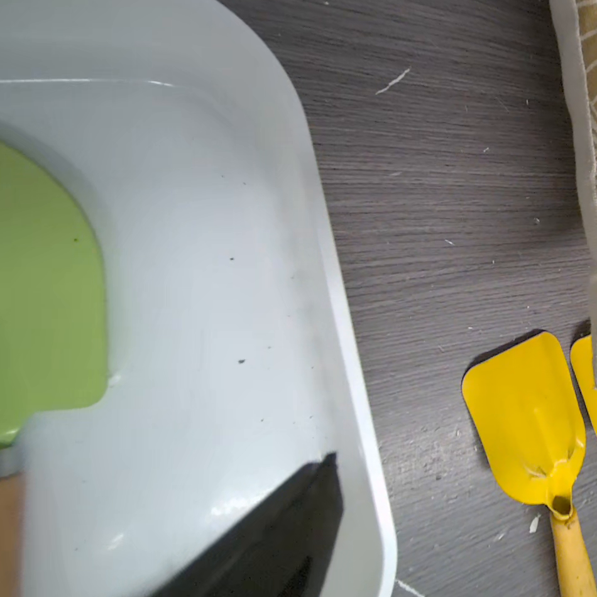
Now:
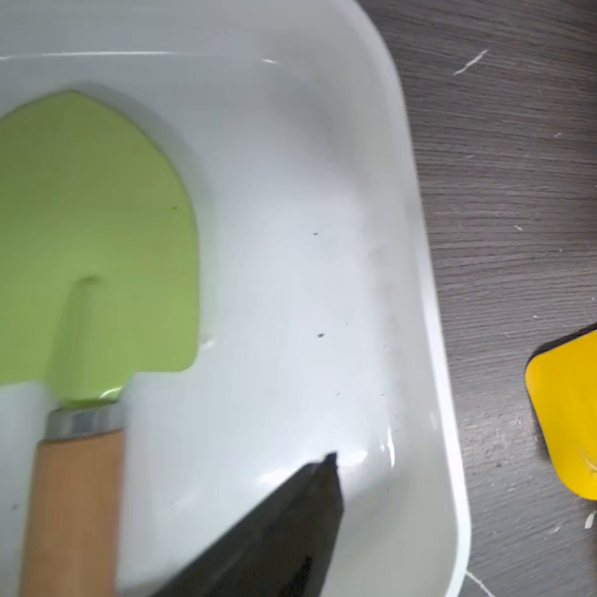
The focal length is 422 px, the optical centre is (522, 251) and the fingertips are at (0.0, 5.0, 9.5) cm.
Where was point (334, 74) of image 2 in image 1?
[243, 97]
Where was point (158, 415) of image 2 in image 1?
[61, 455]
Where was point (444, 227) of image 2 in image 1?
[371, 245]
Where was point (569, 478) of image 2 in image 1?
[509, 485]
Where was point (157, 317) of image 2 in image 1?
[56, 353]
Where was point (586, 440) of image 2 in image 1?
[524, 446]
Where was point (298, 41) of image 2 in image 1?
[201, 65]
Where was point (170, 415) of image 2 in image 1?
[74, 455]
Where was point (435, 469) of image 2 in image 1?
[360, 486]
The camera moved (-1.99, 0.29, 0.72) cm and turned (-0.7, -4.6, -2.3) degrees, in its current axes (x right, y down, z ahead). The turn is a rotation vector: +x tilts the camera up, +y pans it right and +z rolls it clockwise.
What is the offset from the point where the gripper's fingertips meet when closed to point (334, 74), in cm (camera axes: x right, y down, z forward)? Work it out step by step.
Same point in image 1: (243, 97)
Lens distortion: small
Without the rotation = (243, 97) rotated by (0.7, 4.6, 2.3) degrees = (294, 89)
Disparity in x = 294 − 334 = -40 px
Pixels from centre = 294 − 522 = -228 px
Depth = (focal length × move right − pixels from centre × move ahead) / disparity = (422 × (-1.99) − (-228) × 0.72) / (-40) = (-839.78 − (-164.16)) / (-40) = -675.62 / (-40) = 16.9 cm
Right of the camera ≈ -7.5 cm
Down from the camera ≈ -6.6 cm
Offset = (right, down, depth) − fingertips = (-7.5, -6.6, 16.9) − (0.0, 5.0, 9.5) = (-7.5, -11.6, 7.4) cm
Between the fingers? no
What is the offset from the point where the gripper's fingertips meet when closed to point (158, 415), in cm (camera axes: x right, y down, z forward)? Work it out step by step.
Same point in image 1: (61, 455)
Lens distortion: small
Without the rotation = (61, 455) rotated by (0.7, 4.6, 2.3) degrees = (125, 417)
Disparity in x = 125 − 158 = -33 px
Pixels from centre = 125 − 522 = -397 px
Depth = (focal length × move right − pixels from centre × move ahead) / disparity = (422 × (-1.99) − (-397) × 0.72) / (-33) = (-839.78 − (-285.84)) / (-33) = -553.94 / (-33) = 16.8 cm
Right of the camera ≈ -14.6 cm
Down from the camera ≈ 6.1 cm
Offset = (right, down, depth) − fingertips = (-14.6, 6.1, 16.8) − (0.0, 5.0, 9.5) = (-14.6, 1.1, 7.3) cm
Between the fingers? no
